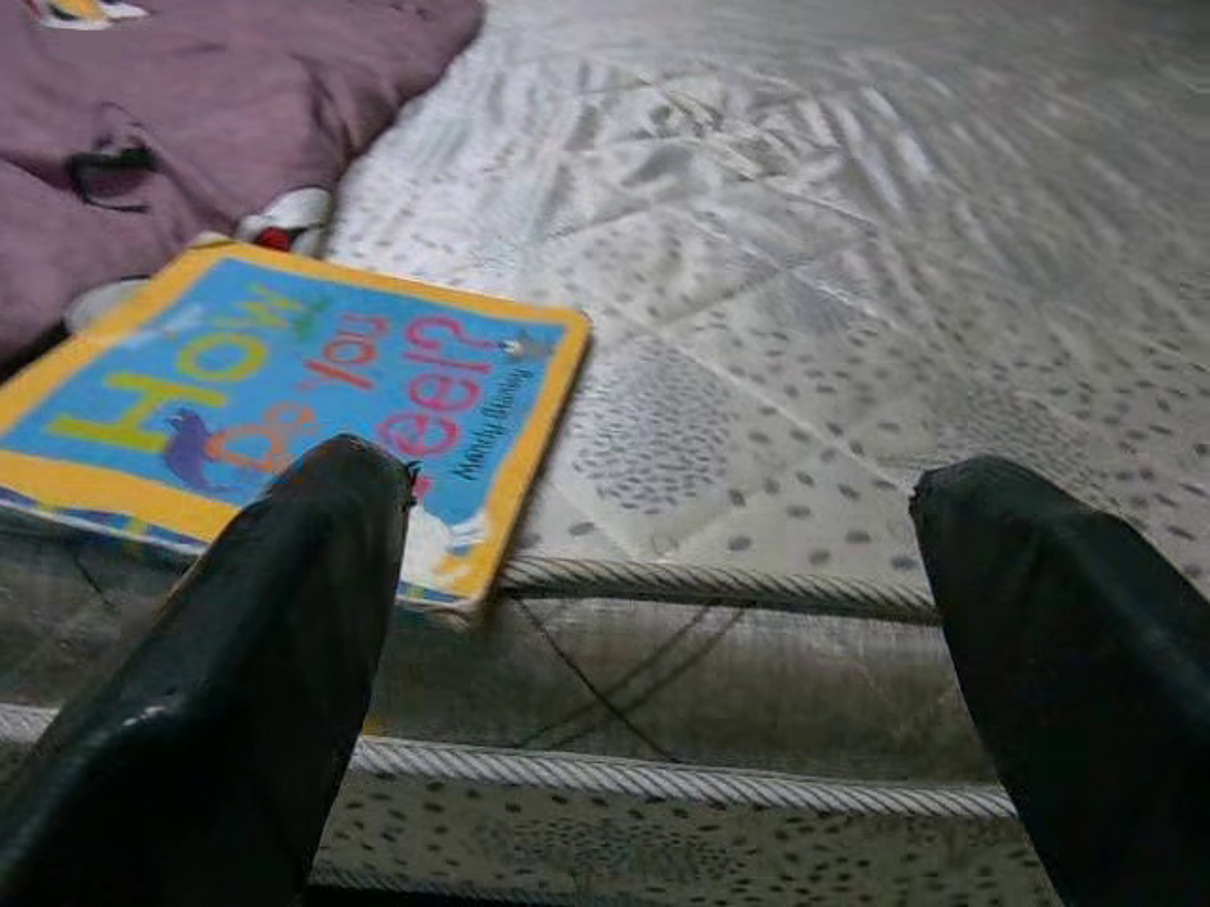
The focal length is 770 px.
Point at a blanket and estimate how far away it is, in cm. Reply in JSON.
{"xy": [165, 121], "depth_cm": 41.6}
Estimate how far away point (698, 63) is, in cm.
70.8
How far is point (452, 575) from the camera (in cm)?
23.3
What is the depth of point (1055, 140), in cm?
62.5
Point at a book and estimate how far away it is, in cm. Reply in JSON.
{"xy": [250, 354], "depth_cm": 30.1}
